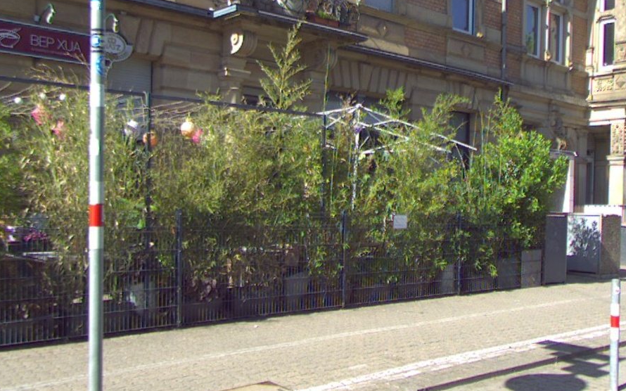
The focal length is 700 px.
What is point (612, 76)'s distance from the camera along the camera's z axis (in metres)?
20.3

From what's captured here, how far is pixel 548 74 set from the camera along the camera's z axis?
1850 cm

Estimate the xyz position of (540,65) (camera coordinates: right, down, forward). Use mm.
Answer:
(5922, -3248, 18317)

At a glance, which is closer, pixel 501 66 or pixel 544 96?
pixel 501 66

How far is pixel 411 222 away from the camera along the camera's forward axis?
34.2ft

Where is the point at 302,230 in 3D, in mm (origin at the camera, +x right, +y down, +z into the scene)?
(-143, 441, 9101)

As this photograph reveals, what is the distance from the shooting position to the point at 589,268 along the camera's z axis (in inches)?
583

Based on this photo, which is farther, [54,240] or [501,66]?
[501,66]

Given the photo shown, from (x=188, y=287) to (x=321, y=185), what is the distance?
2.43 metres

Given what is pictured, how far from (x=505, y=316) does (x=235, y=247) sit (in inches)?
138

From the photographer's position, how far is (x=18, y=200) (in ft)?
23.8

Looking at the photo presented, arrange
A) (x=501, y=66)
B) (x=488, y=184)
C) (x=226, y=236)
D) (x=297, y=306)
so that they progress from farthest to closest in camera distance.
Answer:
(x=501, y=66) → (x=488, y=184) → (x=297, y=306) → (x=226, y=236)

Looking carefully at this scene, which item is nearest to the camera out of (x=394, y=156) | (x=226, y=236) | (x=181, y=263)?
(x=181, y=263)

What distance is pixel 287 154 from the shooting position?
904cm

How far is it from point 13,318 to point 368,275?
4884 mm

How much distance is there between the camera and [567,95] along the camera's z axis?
734 inches

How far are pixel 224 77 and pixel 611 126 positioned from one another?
13.5 m

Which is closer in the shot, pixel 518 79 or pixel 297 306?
pixel 297 306

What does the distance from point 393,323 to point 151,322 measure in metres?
2.74

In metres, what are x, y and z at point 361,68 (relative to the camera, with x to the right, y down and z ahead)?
(0.98, -2.43, 14.02)

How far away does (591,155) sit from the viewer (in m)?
20.7

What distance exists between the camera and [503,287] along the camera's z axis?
11836mm

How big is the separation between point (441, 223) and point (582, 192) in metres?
10.4
